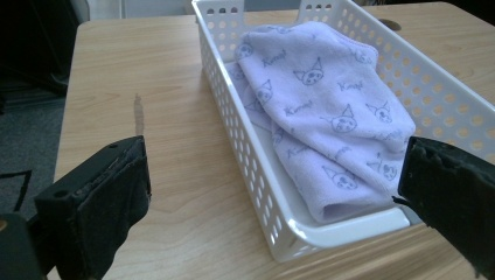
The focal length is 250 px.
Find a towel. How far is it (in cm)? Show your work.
Location: (335, 112)
Edges: (275, 141), (384, 85)
Size in the image = √((384 - 275)² + (141 - 85)²) = 123 px
Physical size ≈ 11.3 cm
Distance from the camera = focal length × physical size / size in the image = 250 × 11.3 / 123 = 23.0 cm
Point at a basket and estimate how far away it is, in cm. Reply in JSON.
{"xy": [451, 113], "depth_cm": 23.5}
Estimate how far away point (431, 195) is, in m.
0.077
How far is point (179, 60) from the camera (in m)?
0.348
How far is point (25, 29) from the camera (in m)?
0.988
